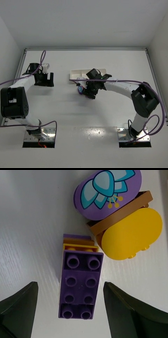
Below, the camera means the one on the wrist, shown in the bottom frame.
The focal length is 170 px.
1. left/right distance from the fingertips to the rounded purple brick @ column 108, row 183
Right by 34 millimeters
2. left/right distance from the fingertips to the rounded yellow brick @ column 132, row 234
Right by 60 millimeters
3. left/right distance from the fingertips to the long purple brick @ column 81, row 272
Right by 9 millimeters
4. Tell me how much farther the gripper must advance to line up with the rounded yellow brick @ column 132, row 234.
44 millimeters
